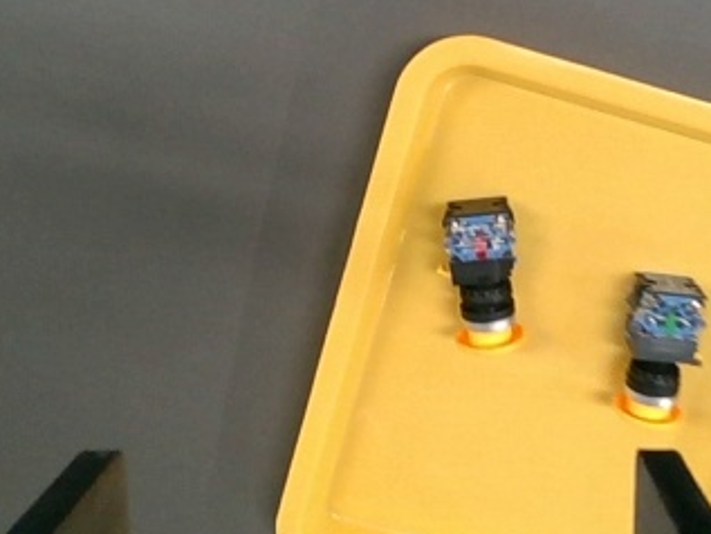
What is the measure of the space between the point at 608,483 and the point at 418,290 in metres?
0.168

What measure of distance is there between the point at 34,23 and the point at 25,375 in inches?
8.27

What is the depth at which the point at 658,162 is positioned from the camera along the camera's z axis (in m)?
0.448

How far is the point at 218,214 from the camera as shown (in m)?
0.488

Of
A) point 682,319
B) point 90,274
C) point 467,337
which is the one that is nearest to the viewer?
point 682,319

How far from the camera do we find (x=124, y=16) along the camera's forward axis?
45.3 centimetres

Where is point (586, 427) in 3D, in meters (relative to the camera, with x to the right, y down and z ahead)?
(0.136, 0.093, 0.511)

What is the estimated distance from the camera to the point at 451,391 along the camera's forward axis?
51.2 centimetres

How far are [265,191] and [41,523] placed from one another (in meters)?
0.357

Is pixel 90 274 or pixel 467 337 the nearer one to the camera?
pixel 467 337

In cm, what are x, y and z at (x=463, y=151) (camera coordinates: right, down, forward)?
(5.7, -6.2, 45.7)

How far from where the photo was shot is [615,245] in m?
0.468

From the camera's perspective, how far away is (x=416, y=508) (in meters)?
0.544

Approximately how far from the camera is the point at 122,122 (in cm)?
47.5

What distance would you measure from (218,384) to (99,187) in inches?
5.28

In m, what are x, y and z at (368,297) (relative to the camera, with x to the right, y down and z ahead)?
(0.008, 0.015, 0.469)

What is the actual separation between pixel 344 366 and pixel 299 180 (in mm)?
105

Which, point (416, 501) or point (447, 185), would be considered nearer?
point (447, 185)

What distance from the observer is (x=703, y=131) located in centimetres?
41.7

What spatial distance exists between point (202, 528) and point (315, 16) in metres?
0.325

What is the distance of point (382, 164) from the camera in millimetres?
436

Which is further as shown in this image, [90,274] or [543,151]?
[90,274]

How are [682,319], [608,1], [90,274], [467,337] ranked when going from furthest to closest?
1. [90,274]
2. [467,337]
3. [682,319]
4. [608,1]
